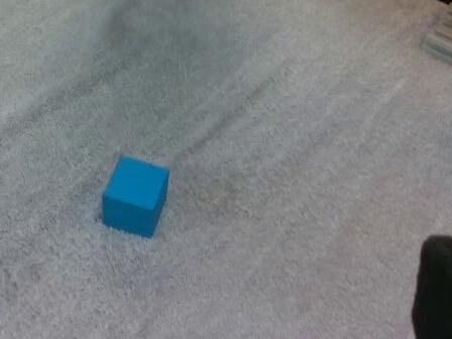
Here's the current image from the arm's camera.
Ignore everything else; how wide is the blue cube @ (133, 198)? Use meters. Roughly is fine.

0.04 m

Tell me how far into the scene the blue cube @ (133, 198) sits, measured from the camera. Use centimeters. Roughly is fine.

41 cm

